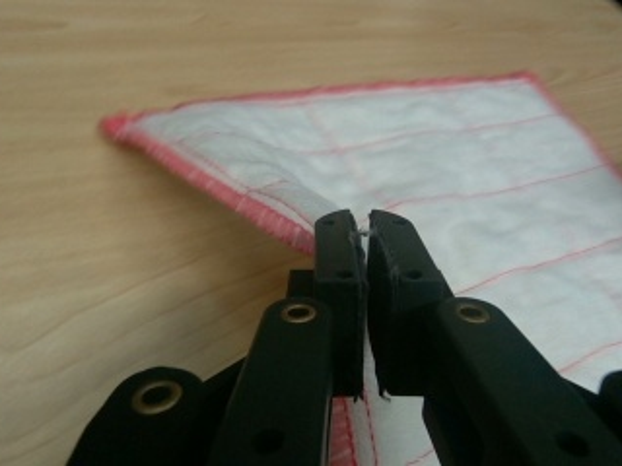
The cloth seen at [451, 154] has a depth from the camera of 22.9 cm.
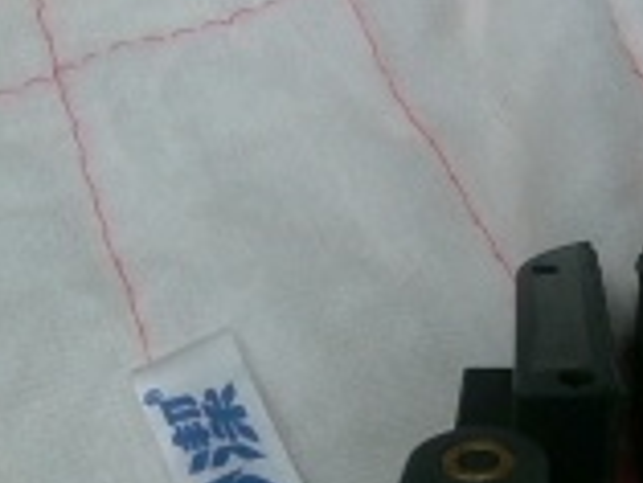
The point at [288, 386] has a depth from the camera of 10.3 cm.
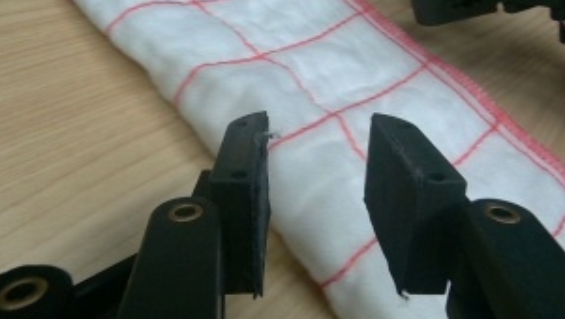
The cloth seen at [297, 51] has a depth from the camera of 18.5 cm.
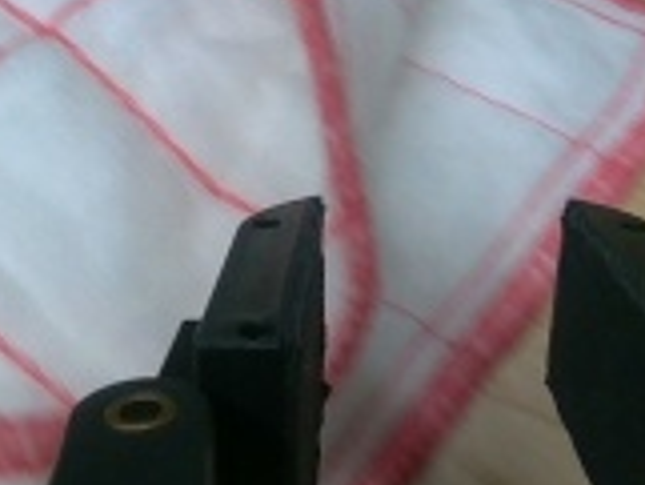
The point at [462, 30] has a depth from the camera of 17.3 cm.
